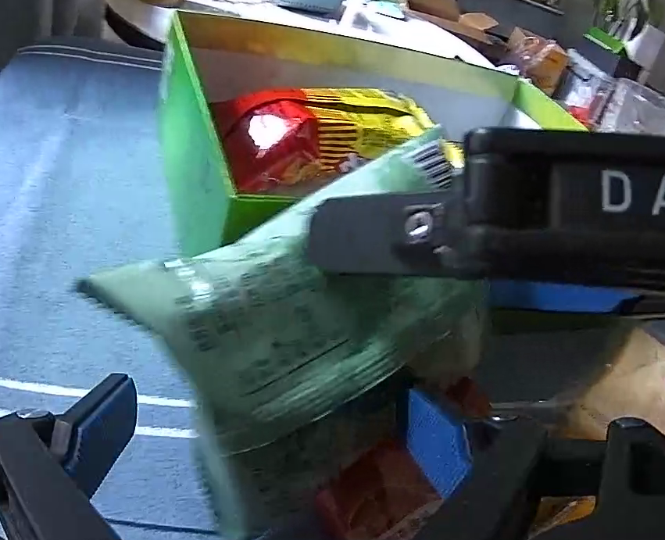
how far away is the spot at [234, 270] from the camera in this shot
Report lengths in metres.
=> 0.129 m.
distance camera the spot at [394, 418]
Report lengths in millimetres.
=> 150 mm.
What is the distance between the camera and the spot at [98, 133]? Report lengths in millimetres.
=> 301 mm.
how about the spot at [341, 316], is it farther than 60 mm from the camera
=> Yes.
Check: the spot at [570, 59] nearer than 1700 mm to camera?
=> No.
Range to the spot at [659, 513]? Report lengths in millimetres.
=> 68 mm.
